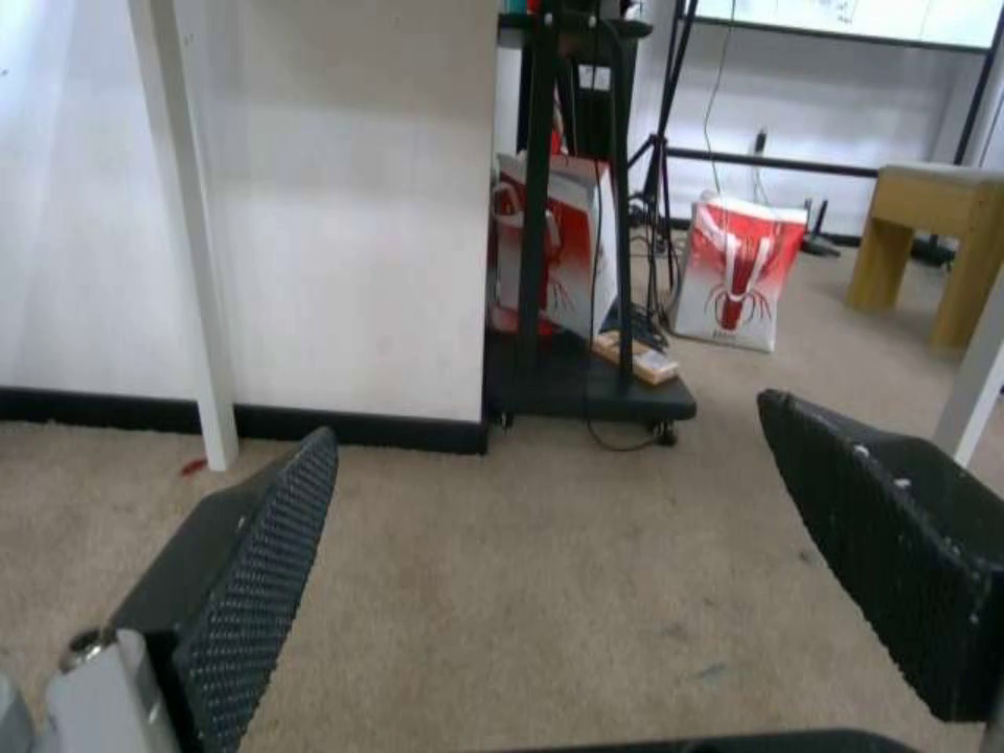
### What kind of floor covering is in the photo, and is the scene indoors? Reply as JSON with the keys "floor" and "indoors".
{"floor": "beige carpet", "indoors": true}

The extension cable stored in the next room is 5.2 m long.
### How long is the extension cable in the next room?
5.2 m

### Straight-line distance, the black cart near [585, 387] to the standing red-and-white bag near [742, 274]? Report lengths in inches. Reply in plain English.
I'd say 26.1 inches.

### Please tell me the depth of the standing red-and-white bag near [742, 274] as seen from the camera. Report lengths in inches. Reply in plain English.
Looks like 54.2 inches.

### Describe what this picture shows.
Two dark gripper fingers reach over a beige carpet in a room with white walls, a black wheeled stand, red-and-white bags printed with a crayfish or lobster, and a yellowish stool or small table.

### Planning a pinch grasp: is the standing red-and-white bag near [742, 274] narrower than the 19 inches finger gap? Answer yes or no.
Yes

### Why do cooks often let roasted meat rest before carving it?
Resting helps the meat hold on to more of its juices when it is cut.

